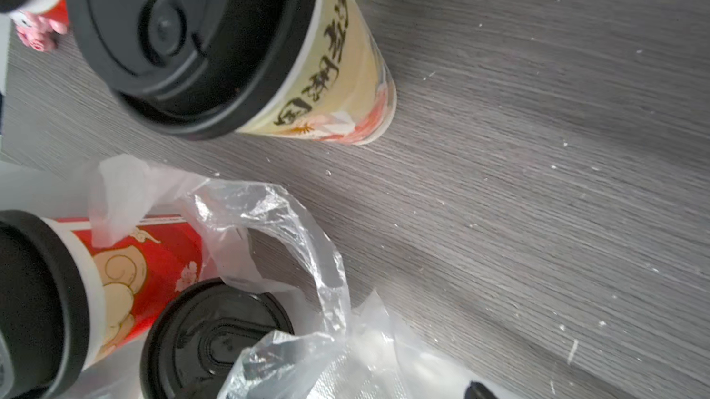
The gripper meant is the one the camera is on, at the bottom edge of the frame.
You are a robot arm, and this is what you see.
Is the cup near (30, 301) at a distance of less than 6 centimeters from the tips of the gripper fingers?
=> Nope.
